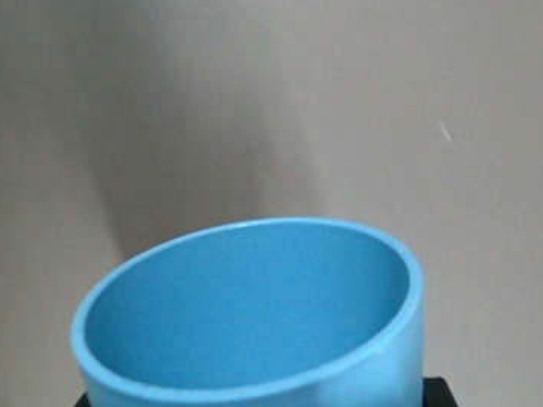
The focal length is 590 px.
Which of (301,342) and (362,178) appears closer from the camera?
(301,342)

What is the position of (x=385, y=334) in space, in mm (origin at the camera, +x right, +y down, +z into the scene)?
(23, 26, 118)

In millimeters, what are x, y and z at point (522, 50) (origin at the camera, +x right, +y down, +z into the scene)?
(123, -75, 279)

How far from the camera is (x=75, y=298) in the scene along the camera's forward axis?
0.900 ft

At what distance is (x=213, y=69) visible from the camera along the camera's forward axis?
273mm

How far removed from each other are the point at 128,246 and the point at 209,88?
0.267ft

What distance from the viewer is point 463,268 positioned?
28.2cm

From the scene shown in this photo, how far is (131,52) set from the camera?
0.888 ft

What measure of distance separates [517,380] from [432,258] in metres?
0.076

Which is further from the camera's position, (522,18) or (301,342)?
(522,18)

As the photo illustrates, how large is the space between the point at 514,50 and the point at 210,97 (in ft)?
0.489

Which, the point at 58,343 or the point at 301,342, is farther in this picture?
the point at 58,343

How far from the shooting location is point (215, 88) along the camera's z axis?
27.3 cm

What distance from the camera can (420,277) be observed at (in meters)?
0.142

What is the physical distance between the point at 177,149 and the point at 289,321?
121 millimetres

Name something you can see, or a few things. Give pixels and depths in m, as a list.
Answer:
- cup (263, 401): 0.111 m

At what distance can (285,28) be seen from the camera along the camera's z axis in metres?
0.273

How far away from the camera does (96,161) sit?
0.272 meters
